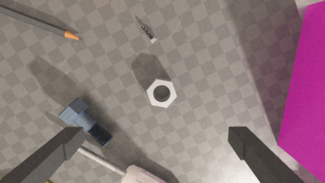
**At what distance from the camera does the surface at (196, 71) appear?
[a] 9 cm [b] 81 cm [c] 40 cm [d] 19 cm**
[d] 19 cm

**how far away is the screwdriver seen at (128, 175) from the camera in this shot
[a] 20 cm [b] 68 cm [c] 36 cm**
[a] 20 cm

**For this image, determine the depth of the bolt seen at (84, 121).
[a] 18 cm [b] 46 cm [c] 73 cm [d] 29 cm**
[a] 18 cm

**Measure the pencil seen at (37, 22) to the surface at (298, 51), straight line.
[a] 50 cm [b] 25 cm**
[b] 25 cm

**How far is the pencil seen at (37, 22) from me, looking through this camera?
[a] 18 cm [b] 33 cm**
[a] 18 cm

